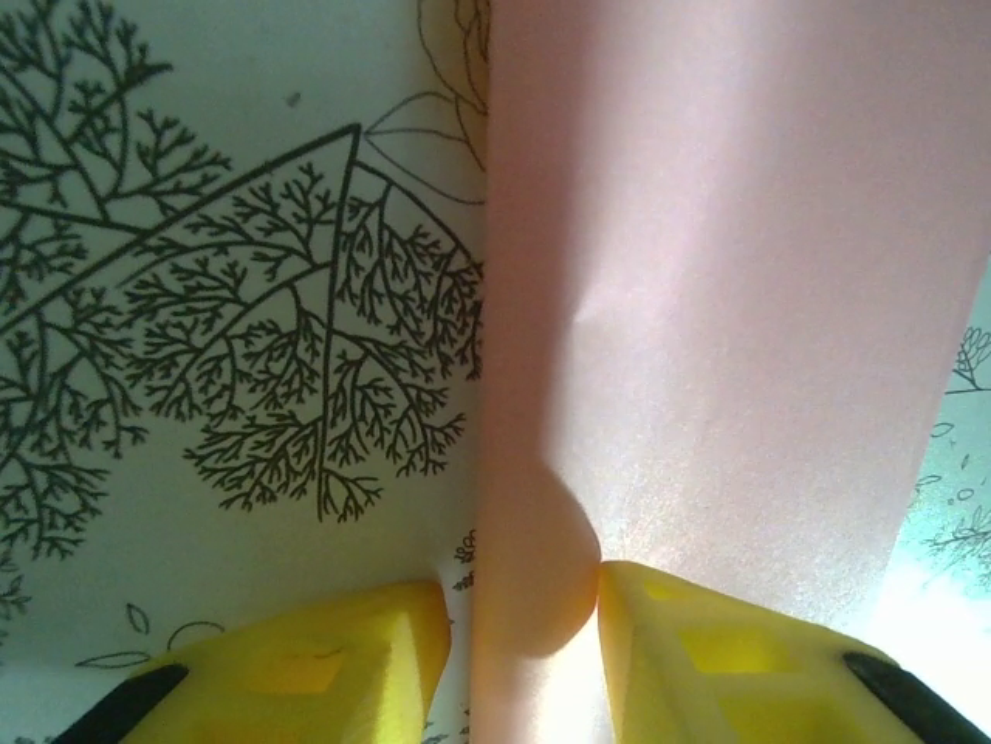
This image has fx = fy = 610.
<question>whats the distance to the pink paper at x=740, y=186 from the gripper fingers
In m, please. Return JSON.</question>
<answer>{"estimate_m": 0.067}</answer>
